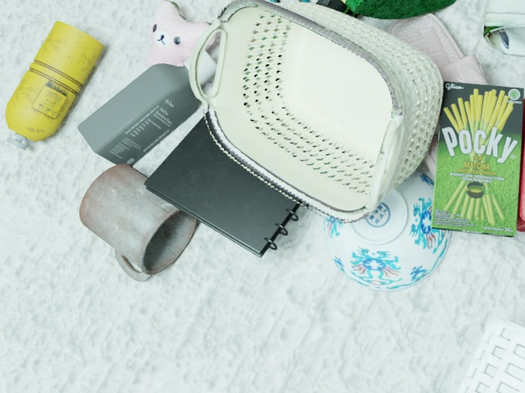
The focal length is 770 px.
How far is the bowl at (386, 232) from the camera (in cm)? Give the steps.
Edges: (325, 242), (434, 186)
True size parallel to the image plane ≈ 13.1 cm
Size in the image = √((434 − 325)² + (242 − 186)²) = 123 px
Depth = focal length × true size ÷ size in the image = 770 × 13.1 ÷ 123 = 82.0 cm
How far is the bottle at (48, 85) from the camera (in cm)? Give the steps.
Edges: (83, 31), (17, 145)
True size parallel to the image plane ≈ 16.9 cm
Size in the image = √((83 − 17)² + (145 − 31)²) = 132 px
Depth = focal length × true size ÷ size in the image = 770 × 16.9 ÷ 132 = 98.6 cm
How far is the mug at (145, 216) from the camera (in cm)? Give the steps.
Edges: (91, 184), (177, 259)
True size parallel to the image plane ≈ 13.3 cm
Size in the image = √((177 − 91)² + (259 − 184)²) = 114 px
Depth = focal length × true size ÷ size in the image = 770 × 13.3 ÷ 114 = 89.8 cm
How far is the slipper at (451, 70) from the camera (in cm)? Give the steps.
Edges: (394, 21), (433, 180)
True size parallel to the image plane ≈ 18.1 cm
Size in the image = √((433 − 394)² + (180 − 21)²) = 164 px
Depth = focal length × true size ÷ size in the image = 770 × 18.1 ÷ 164 = 85.0 cm
